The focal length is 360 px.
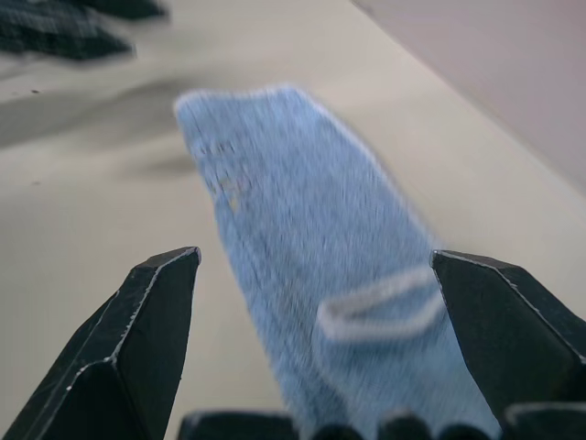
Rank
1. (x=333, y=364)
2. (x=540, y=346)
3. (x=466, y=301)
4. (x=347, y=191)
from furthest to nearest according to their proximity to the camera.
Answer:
(x=347, y=191)
(x=333, y=364)
(x=466, y=301)
(x=540, y=346)

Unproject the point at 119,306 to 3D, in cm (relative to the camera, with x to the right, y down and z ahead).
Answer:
(-3.1, 1.6, 6.5)

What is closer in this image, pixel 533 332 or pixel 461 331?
pixel 533 332

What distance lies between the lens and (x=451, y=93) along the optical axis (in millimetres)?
291

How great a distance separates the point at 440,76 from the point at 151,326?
31.7cm

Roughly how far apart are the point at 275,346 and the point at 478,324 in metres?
0.107

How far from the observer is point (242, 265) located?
0.646ft

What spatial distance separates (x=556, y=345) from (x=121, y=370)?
0.071 m

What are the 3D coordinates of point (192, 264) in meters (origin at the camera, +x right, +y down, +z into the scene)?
(-0.026, 0.012, 0.099)

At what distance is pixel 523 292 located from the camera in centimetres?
6.8

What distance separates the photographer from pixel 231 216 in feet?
0.706

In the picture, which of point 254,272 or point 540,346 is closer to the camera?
point 540,346

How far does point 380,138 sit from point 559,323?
209 mm

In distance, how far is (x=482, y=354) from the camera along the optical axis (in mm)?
79

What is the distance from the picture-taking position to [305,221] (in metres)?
0.209

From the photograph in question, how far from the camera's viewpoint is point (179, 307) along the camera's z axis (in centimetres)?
8.5

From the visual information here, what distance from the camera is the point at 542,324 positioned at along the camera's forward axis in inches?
2.44

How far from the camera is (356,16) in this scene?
366 millimetres

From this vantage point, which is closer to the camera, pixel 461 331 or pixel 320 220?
pixel 461 331

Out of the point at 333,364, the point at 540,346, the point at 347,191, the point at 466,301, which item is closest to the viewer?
the point at 540,346

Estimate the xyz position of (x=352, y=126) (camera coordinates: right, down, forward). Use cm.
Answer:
(4.6, -6.7, 26.2)

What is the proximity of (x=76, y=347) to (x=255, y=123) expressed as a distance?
0.218 meters

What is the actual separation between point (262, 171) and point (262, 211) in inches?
1.18
